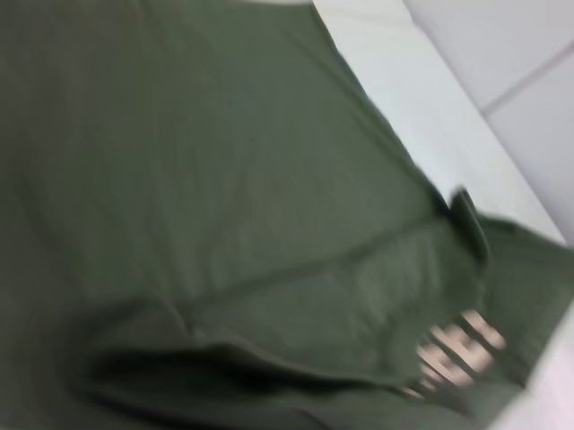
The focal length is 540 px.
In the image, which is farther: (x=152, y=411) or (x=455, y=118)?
(x=455, y=118)

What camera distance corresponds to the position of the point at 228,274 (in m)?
0.351

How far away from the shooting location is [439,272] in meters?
0.528

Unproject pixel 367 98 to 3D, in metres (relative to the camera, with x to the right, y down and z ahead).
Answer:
(0.096, -0.133, 0.611)

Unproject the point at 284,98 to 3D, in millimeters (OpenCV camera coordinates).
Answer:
(4, -108, 496)

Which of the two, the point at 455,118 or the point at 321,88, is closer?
the point at 321,88

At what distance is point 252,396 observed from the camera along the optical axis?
12.56 inches

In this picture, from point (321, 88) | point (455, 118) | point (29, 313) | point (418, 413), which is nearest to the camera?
point (29, 313)

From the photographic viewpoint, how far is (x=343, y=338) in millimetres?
393

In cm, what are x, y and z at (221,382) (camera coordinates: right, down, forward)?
(-3.4, 9.4, 31.2)

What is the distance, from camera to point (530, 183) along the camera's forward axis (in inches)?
33.18

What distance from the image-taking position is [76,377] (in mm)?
258

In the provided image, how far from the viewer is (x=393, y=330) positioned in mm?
436

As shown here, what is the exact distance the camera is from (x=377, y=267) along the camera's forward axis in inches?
18.17

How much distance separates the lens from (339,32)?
2.138 feet

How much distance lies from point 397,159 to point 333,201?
0.151 metres

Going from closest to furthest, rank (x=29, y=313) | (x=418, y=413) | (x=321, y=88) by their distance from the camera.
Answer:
(x=29, y=313) → (x=418, y=413) → (x=321, y=88)

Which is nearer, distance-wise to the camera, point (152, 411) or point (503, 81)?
point (152, 411)

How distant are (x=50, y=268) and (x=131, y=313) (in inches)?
1.85

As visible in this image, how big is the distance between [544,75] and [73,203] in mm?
723

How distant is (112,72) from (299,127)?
176mm

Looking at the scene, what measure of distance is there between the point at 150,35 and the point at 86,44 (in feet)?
0.201

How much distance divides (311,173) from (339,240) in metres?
0.064
